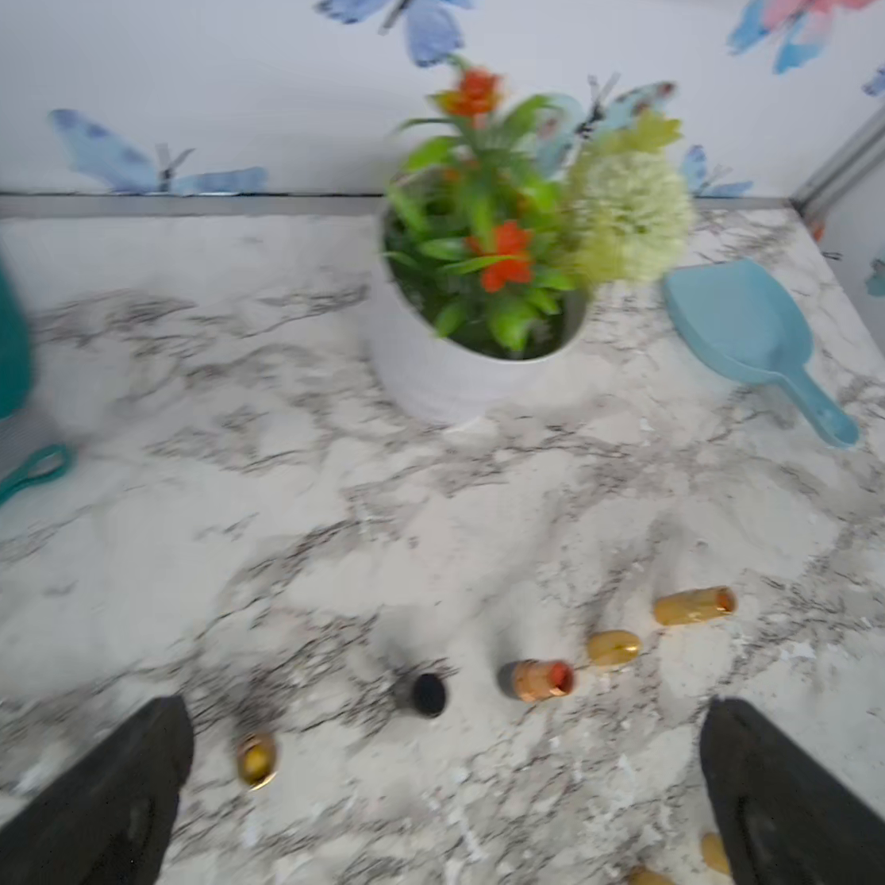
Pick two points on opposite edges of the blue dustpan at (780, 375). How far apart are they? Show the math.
Real span: about 19.2 cm
Edges: (698, 266), (833, 445)
Span in pixels = sqrt((833 - 698)^2 + (445 - 266)^2) = 224 px
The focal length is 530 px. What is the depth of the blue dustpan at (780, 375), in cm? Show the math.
Depth = focal length * real span / span in pixels = 530 * 19.2 / 224 = 45.4 cm
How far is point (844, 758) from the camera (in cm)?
37.1
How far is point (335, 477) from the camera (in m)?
0.34
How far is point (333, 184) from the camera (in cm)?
44.7
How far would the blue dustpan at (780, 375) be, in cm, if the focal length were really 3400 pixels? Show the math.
Depth = focal length * real span / span in pixels = 3400 * 19.2 / 224 = 291.4 cm
